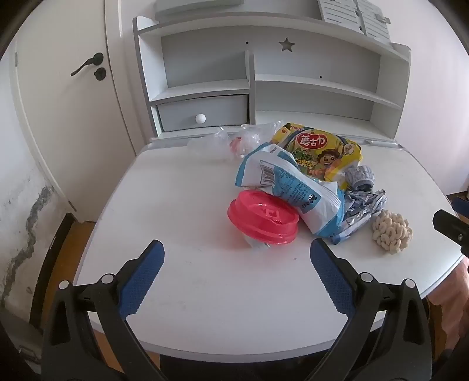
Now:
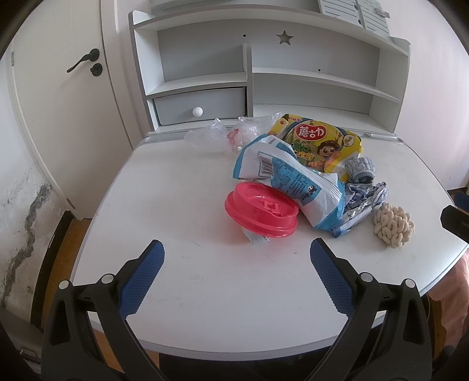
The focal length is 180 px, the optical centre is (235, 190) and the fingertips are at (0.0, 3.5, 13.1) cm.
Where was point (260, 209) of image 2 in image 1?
[261, 217]
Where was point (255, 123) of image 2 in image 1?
[257, 131]
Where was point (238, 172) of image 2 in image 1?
[240, 180]
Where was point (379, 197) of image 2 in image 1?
[378, 204]
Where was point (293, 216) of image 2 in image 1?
[294, 223]
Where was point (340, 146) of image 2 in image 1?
[340, 154]
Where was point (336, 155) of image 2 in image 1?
[337, 164]
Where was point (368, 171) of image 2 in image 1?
[367, 179]
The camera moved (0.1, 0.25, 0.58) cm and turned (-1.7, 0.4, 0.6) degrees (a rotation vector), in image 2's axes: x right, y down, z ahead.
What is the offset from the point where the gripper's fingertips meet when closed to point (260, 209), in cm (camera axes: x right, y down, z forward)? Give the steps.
In image 1: (261, 217)
Lens distortion: small
Without the rotation = (261, 217) rotated by (1.7, -0.4, -0.6) degrees = (260, 211)
Disparity in y = 211 − 209 = 2 px, too small to triangulate
Depth by eye ≈ 16.7 cm
Right of the camera = (x − centre x) × depth ÷ focal length = (260 − 235) × 16.7 ÷ 180 = 2.3 cm
Down from the camera = (y − centre y) × depth ÷ focal length = (209 − 190) × 16.7 ÷ 180 = 1.8 cm
Offset = (right, down, depth) − fingertips = (2.3, 1.8, 16.7) − (0.0, 3.5, 13.1) = (2.3, -1.7, 3.6) cm
Between the fingers? no
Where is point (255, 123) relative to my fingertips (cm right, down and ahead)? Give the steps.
In image 1: (257, 131)
Lens distortion: small
Without the rotation = (257, 131) rotated by (1.7, -0.4, -0.6) degrees = (255, 125)
Disparity in y = 125 − 123 = 2 px, too small to triangulate
Depth by eye ≈ 30.1 cm
Right of the camera ≈ 3.6 cm
Down from the camera ≈ -11.8 cm
Offset = (right, down, depth) − fingertips = (3.6, -11.8, 30.1) − (0.0, 3.5, 13.1) = (3.6, -15.3, 17.0) cm
Between the fingers? no
